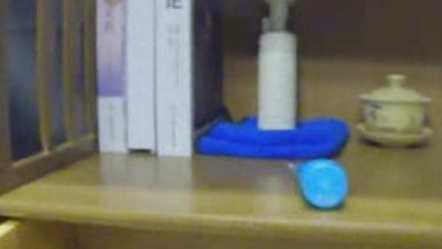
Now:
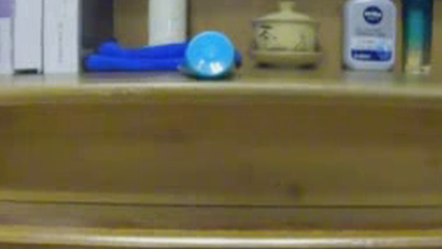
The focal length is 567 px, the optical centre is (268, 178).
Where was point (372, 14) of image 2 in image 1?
out of view
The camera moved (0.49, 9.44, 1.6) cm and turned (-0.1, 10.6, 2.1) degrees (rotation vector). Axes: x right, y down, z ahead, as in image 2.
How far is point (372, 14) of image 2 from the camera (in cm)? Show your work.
In image 1: out of view, so can't triangulate
Depth by eye: about 61.6 cm
